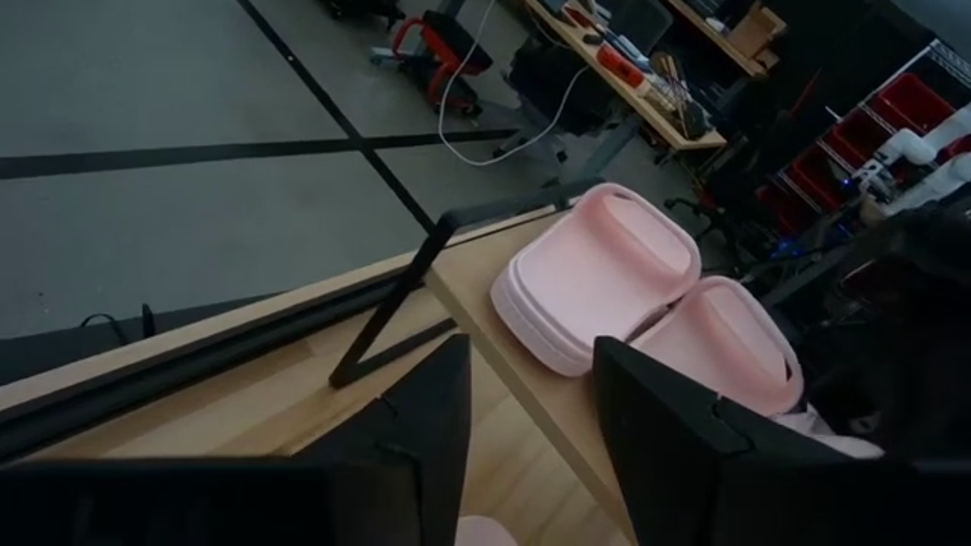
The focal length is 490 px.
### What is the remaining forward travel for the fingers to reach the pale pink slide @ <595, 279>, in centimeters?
approx. 20cm

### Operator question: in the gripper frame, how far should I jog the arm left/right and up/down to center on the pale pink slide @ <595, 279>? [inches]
right: 2in and down: 2in

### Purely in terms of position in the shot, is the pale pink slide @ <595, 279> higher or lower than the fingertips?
higher

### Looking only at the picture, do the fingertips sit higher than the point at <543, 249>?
no

